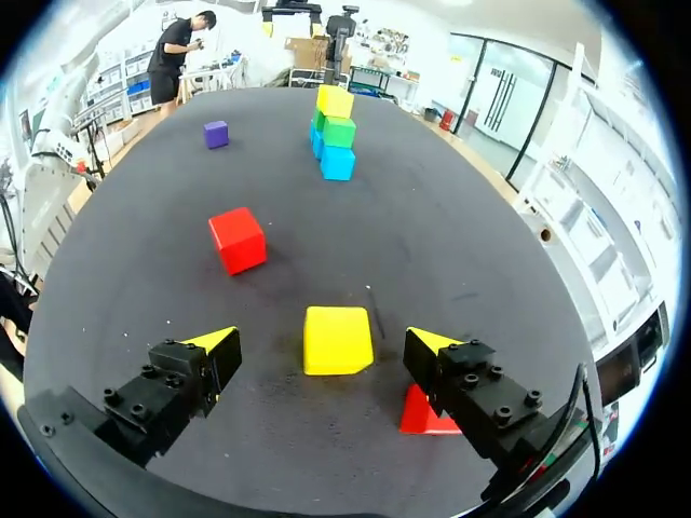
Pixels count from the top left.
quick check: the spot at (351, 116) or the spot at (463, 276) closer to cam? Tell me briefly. The spot at (463, 276), by the look of it.
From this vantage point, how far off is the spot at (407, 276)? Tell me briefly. Maybe 17.0cm.
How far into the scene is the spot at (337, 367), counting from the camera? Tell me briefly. 9.6cm from the camera.
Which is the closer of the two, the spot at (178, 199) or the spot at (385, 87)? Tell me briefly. Looks like the spot at (178, 199).
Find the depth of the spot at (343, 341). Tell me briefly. 10.0cm.
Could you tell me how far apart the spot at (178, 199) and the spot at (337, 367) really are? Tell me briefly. I'd say 21.3cm.
